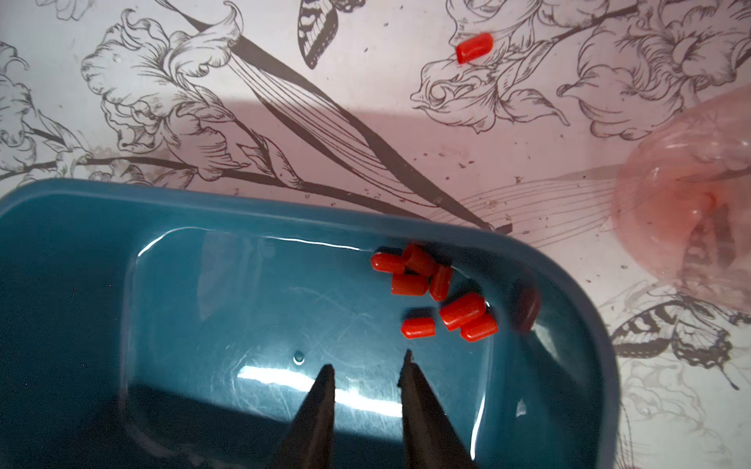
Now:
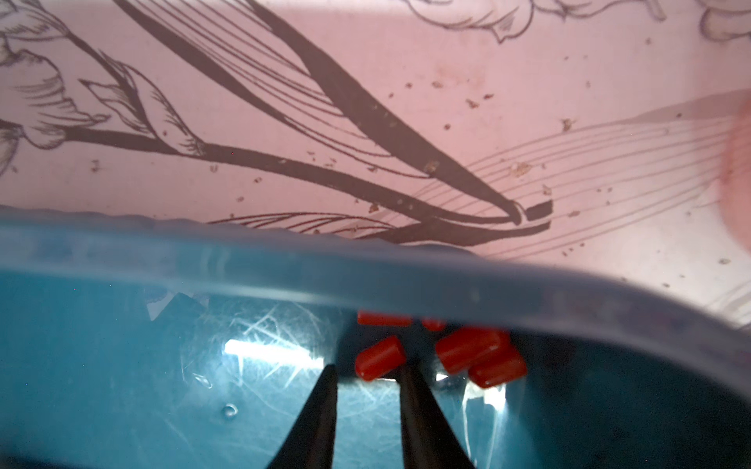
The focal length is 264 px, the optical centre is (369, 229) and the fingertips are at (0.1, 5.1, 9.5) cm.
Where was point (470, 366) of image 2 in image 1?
[461, 325]
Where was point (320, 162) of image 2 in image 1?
[371, 195]
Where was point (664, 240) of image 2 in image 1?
[584, 251]
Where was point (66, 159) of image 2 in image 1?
[220, 187]
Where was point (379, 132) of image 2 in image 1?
[407, 179]
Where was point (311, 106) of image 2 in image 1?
[368, 163]
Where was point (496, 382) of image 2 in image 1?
[479, 337]
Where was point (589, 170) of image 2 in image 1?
[533, 206]
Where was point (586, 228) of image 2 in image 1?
[534, 241]
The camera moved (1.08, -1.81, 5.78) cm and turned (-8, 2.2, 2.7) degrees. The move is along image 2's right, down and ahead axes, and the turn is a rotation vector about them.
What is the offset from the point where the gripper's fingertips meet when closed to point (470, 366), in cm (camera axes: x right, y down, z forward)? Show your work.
Same point in image 1: (461, 325)
Lens distortion: small
With the camera's turn undone = (461, 325) rotated by (8, -2.2, -2.7) degrees = (450, 280)
Disparity in y = 280 - 366 = -86 px
Pixels from centre = 280 - 229 = 51 px
Depth = (focal length * move down - pixels from centre * move ahead) / disparity = (264 * (-1.81) - 51 * 5.78) / (-86) = (-477.84 - 294.78) / (-86) = -772.62 / (-86) = 9.0 cm
Right of the camera ≈ 3.5 cm
Down from the camera ≈ 4.3 cm
Offset = (right, down, depth) - fingertips = (3.5, 4.3, 9.0) - (0.1, 5.1, 9.5) = (3.4, -0.8, -0.5) cm
Between the fingers? maybe
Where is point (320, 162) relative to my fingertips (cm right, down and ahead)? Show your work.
Same point in image 1: (371, 195)
Lens distortion: small
With the camera's turn undone = (371, 195) rotated by (8, -2.2, -2.7) degrees = (358, 157)
Disparity in x = 358 - 320 = 38 px
Pixels from centre = 358 - 369 = -11 px
Depth = (focal length * move right - pixels from centre * move ahead) / disparity = (264 * 1.08 - (-11) * 5.78) / 38 = (285.12 - (-63.58)) / 38 = 348.7 / 38 = 9.2 cm
Right of the camera = (x - centre x) * depth / focal length = (320 - 369) * 9.2 / 264 = -1.7 cm
Down from the camera = (y - centre y) * depth / focal length = (162 - 229) * 9.2 / 264 = -2.3 cm
Offset = (right, down, depth) - fingertips = (-1.7, -2.3, 9.2) - (0.1, 5.1, 9.5) = (-1.8, -7.4, -0.3) cm
Between the fingers? no
